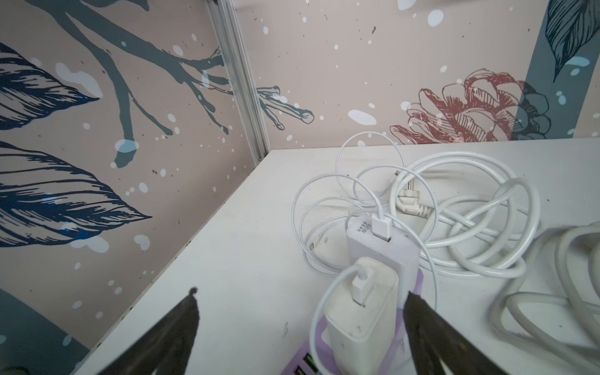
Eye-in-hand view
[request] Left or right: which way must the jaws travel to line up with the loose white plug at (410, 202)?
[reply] Right.
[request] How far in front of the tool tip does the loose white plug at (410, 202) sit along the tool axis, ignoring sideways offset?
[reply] 172 millimeters.
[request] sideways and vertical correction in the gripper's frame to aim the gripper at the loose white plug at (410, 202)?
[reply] Right 148 millimeters; down 57 millimeters.
